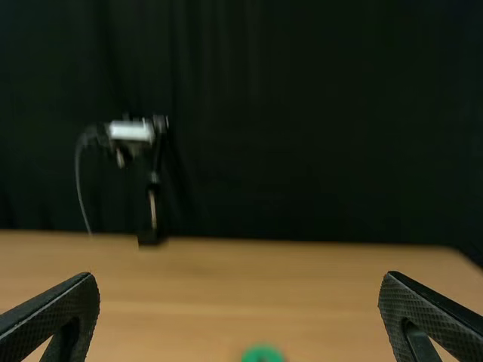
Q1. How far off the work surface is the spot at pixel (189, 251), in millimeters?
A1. Its height is 0 mm.

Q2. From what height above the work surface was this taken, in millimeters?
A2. The camera is at 345 mm.

